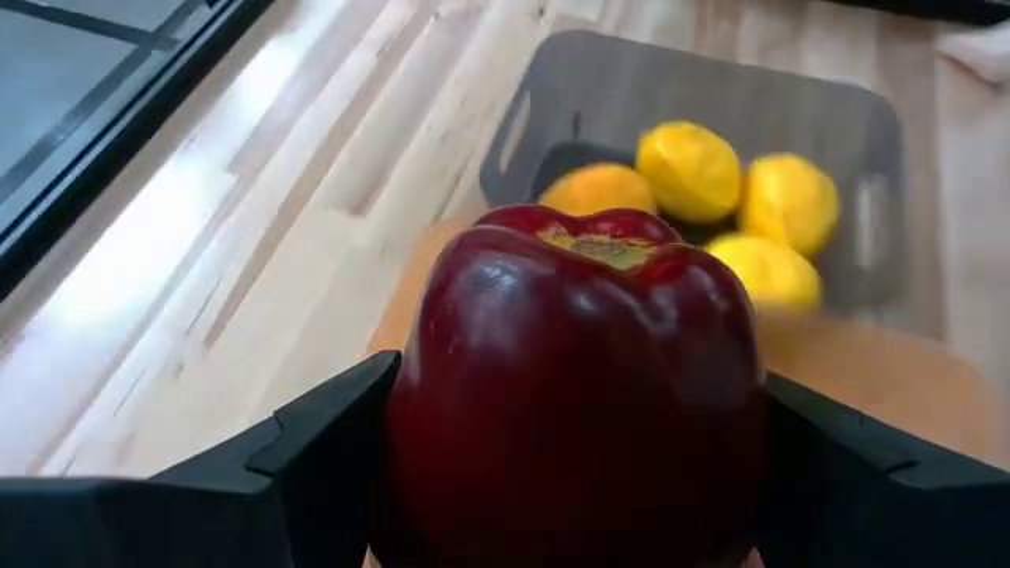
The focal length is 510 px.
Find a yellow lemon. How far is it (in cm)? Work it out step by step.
Location: (685, 160)
Edge pixels: (663, 123), (720, 217)
Apparent size = sqrt((720 - 663)^2 + (217 - 123)^2) = 110 px
Real size: about 6.5 cm
Depth = focal length * real size / apparent size = 510 * 6.5 / 110 = 30.1 cm
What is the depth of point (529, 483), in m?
0.069
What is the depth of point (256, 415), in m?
0.276
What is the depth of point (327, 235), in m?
0.330
